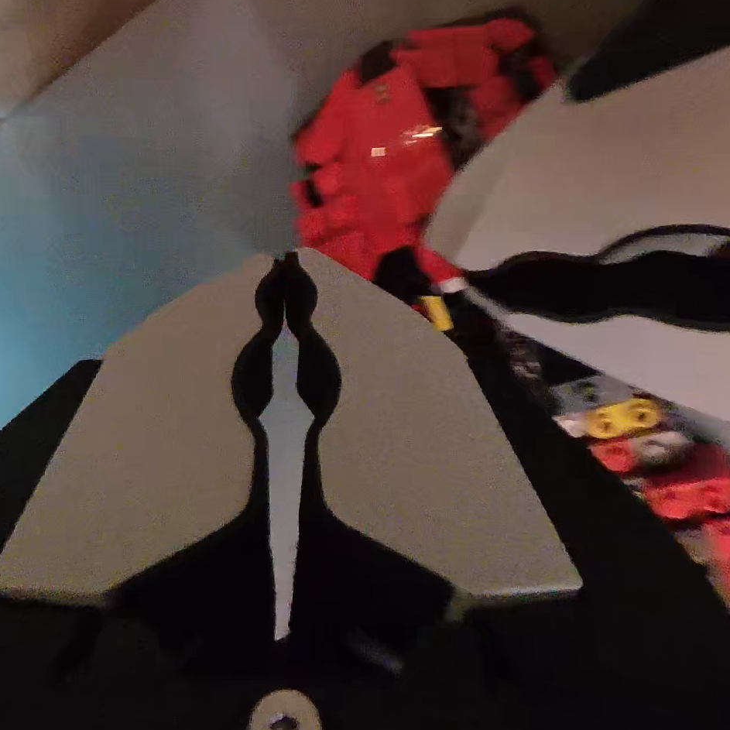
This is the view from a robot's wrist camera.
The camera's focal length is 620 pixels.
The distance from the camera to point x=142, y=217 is 189 millimetres.
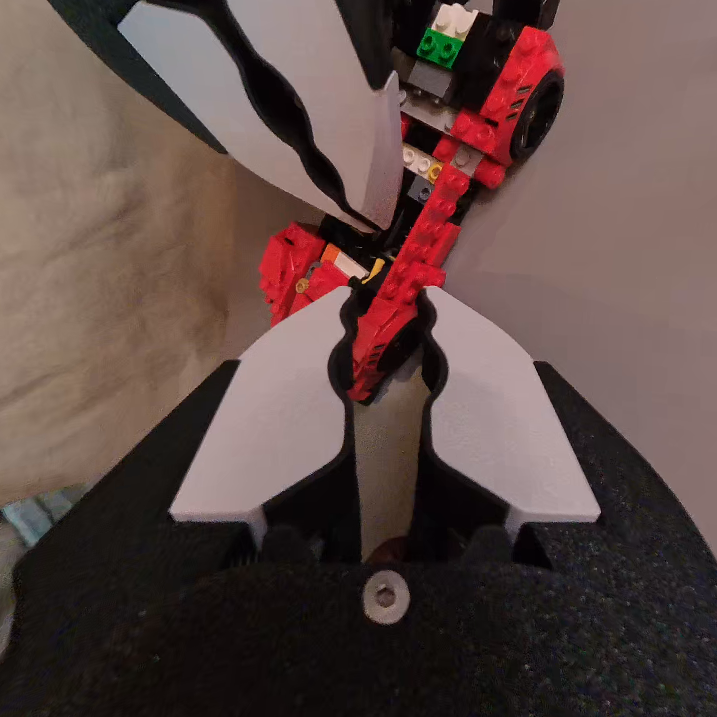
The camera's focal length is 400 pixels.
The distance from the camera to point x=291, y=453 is 76 millimetres.
